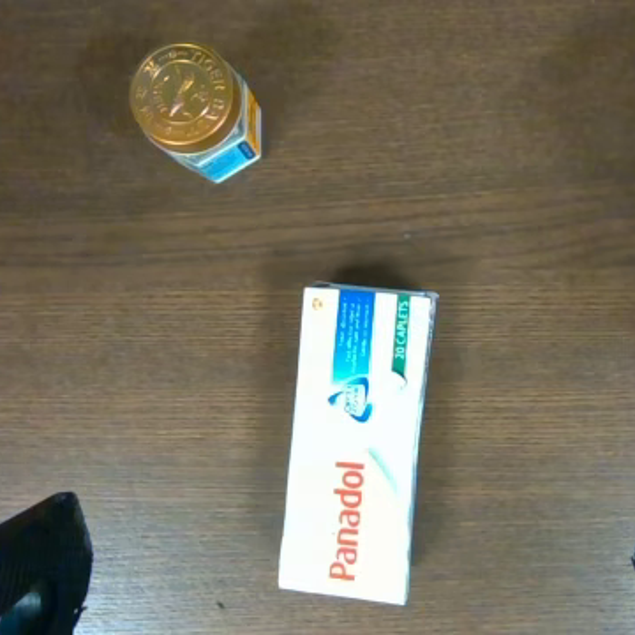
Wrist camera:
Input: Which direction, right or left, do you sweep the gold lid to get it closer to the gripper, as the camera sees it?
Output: Right.
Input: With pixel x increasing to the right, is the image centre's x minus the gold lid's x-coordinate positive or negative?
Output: Positive.
